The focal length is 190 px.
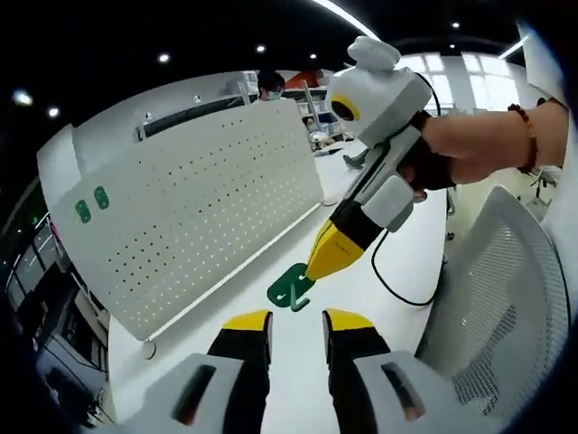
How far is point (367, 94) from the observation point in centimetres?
10.1

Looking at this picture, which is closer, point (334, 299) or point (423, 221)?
point (334, 299)

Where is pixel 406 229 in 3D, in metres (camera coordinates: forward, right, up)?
(0.392, 0.265, -0.018)

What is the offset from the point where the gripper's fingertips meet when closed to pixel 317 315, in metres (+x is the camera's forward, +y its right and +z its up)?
(0.160, 0.041, -0.102)

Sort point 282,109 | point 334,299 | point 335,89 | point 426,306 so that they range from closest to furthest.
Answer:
point 335,89, point 426,306, point 334,299, point 282,109

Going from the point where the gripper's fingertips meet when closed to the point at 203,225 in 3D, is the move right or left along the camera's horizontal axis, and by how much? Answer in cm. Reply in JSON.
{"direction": "left", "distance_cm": 19.5}

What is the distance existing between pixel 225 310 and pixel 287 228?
301 millimetres

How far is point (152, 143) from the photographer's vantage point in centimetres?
27.7

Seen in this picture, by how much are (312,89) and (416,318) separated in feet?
14.346

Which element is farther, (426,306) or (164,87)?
(164,87)

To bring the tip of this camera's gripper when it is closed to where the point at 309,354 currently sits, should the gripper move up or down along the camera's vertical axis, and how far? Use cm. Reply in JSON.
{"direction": "down", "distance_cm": 13.9}

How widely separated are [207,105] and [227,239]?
2.481 metres

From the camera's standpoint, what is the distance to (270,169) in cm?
49.6

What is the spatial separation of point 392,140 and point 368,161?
4.3cm

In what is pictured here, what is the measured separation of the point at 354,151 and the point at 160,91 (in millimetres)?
2883

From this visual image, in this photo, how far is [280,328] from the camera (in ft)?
0.917

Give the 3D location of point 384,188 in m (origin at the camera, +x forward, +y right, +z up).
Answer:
(0.099, 0.051, 0.019)

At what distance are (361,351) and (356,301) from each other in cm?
24.6

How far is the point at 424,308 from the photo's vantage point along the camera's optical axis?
0.217 meters

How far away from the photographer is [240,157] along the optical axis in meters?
0.429

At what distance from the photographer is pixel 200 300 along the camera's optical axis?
0.389m

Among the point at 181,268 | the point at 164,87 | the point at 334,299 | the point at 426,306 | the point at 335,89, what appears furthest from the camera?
the point at 164,87

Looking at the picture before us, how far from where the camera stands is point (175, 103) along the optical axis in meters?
2.055

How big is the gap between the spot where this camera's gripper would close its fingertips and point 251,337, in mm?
56

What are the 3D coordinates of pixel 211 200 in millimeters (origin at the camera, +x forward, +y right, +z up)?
(393, -181, 47)

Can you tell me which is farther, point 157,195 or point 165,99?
point 165,99

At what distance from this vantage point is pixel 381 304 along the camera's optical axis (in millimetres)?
259
